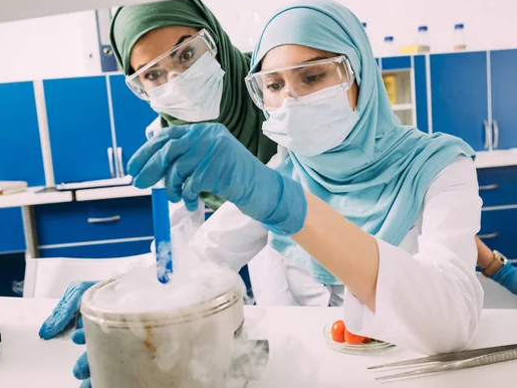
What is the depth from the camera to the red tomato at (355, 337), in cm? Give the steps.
Opposite edges: (344, 331), (368, 341)
Actual size across the view ≈ 4.0 cm
Size in pixels = sqrt((368 - 344)^2 + (341 - 331)^2) = 26 px
Focal length ≈ 500 px
Distance = focal length * actual size / size in pixels = 500 * 4.0 / 26 = 76.9 cm
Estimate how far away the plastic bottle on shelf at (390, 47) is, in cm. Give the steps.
Opposite edges: (389, 35), (389, 56)
Actual size across the view ≈ 15.1 cm
Size in pixels = 56 - 35 = 21 px
Distance = focal length * actual size / size in pixels = 500 * 15.1 / 21 = 359.5 cm
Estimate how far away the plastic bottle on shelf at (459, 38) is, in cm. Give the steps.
Opposite edges: (459, 23), (459, 51)
Actual size across the view ≈ 20.1 cm
Size in pixels = 51 - 23 = 28 px
Distance = focal length * actual size / size in pixels = 500 * 20.1 / 28 = 358.9 cm
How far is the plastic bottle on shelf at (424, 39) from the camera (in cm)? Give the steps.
Opposite edges: (423, 25), (423, 53)
Actual size across the view ≈ 19.5 cm
Size in pixels = 53 - 25 = 28 px
Distance = focal length * actual size / size in pixels = 500 * 19.5 / 28 = 348.2 cm
